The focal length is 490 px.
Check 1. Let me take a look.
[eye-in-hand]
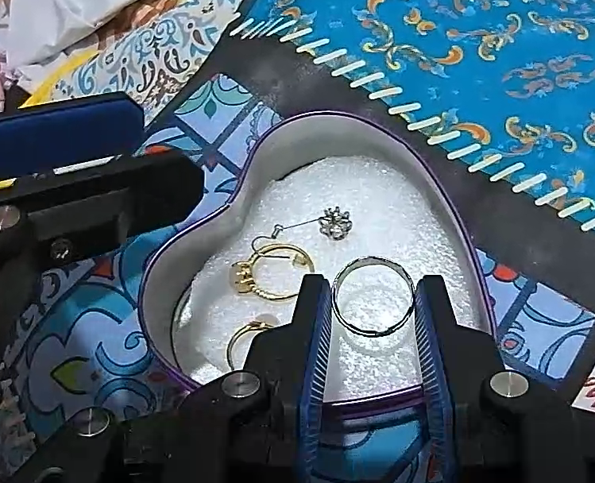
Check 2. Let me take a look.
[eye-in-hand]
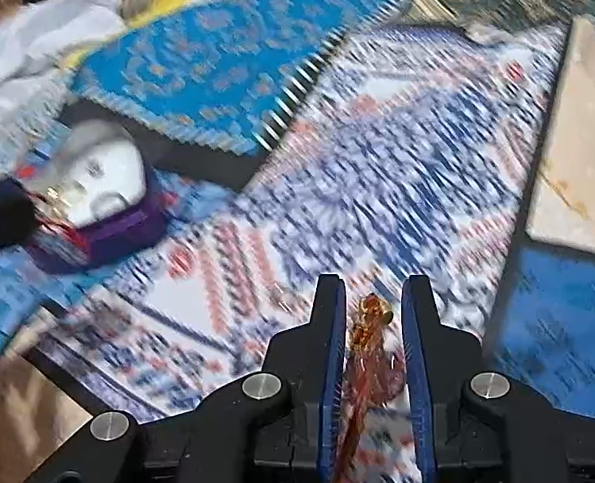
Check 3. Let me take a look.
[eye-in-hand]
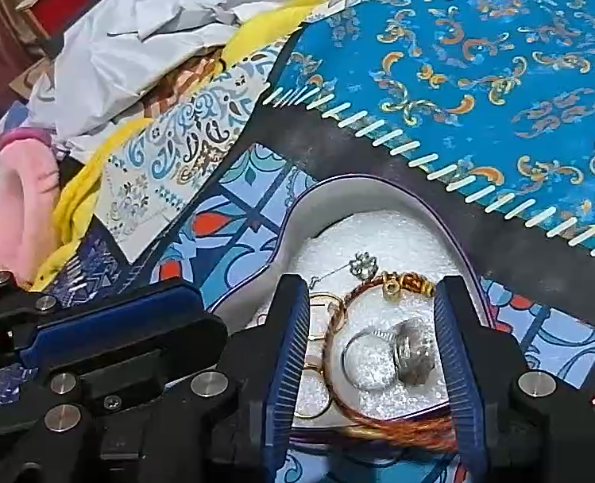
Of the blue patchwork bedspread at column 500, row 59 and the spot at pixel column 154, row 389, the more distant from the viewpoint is the blue patchwork bedspread at column 500, row 59.
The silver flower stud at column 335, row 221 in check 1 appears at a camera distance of 15.4 centimetres.
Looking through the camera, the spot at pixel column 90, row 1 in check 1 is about 54.1 centimetres away.
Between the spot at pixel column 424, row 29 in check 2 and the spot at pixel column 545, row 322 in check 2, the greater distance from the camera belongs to the spot at pixel column 424, row 29 in check 2.
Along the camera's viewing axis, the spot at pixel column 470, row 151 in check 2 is 21.6 centimetres out.
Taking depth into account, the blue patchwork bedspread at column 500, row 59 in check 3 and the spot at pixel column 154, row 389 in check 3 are 22.4 centimetres apart.
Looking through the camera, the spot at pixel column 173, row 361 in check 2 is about 18.1 centimetres away.
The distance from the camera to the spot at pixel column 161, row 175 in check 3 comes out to 31.7 centimetres.
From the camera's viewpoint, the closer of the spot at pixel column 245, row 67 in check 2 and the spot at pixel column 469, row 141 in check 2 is the spot at pixel column 469, row 141 in check 2.
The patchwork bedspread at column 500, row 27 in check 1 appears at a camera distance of 20.5 centimetres.
